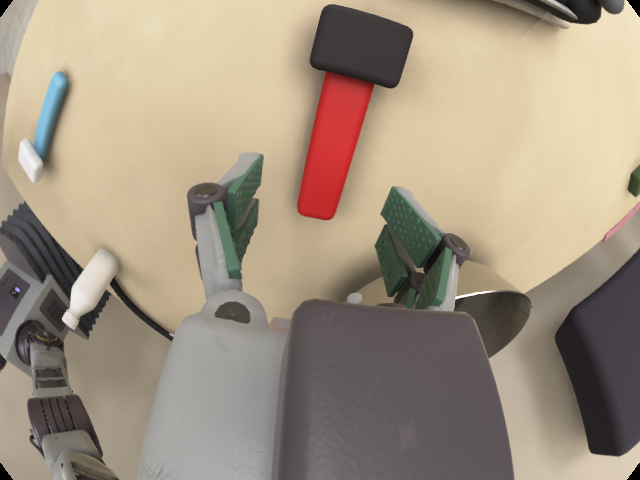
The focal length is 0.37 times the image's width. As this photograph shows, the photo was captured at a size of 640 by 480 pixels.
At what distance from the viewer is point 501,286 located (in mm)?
210

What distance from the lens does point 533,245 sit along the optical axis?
31.8 centimetres

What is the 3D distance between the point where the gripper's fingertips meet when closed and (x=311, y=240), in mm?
179

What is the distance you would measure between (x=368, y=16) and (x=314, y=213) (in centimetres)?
19.9

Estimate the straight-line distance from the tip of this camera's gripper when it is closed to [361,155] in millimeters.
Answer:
134

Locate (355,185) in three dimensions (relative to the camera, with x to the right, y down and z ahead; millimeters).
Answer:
(40, -62, 261)

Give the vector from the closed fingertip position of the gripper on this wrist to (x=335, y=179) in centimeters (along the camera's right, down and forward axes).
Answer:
(1.2, -4.5, 9.1)

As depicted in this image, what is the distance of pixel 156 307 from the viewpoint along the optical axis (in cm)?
44.9

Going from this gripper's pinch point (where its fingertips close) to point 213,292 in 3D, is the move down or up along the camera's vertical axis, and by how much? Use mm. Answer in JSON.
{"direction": "down", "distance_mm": 29}

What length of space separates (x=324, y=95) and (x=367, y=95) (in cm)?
3.7

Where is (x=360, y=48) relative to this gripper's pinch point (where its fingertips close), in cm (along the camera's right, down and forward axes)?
(2.7, -12.9, -0.2)

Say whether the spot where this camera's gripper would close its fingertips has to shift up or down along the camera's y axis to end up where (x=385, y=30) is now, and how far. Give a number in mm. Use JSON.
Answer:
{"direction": "up", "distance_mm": 143}

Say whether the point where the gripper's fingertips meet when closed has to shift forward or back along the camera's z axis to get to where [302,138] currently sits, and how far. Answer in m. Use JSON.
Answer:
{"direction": "forward", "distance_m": 0.091}

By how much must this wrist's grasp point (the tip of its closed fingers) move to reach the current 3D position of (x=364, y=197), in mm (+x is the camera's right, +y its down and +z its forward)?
(49, -35, 136)

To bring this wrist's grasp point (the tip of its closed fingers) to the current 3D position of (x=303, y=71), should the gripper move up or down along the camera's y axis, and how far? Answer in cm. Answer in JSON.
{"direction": "up", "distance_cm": 14.4}

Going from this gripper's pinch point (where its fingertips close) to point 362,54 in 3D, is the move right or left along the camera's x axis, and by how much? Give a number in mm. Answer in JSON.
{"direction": "right", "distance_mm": 29}

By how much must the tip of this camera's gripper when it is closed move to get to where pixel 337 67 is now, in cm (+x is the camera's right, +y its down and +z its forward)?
(1.0, -11.7, 1.0)

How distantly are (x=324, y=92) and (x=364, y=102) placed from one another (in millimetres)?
36

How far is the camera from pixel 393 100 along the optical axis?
0.647ft

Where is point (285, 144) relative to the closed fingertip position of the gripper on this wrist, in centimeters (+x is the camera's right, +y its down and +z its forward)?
(-4.0, -8.5, 9.5)
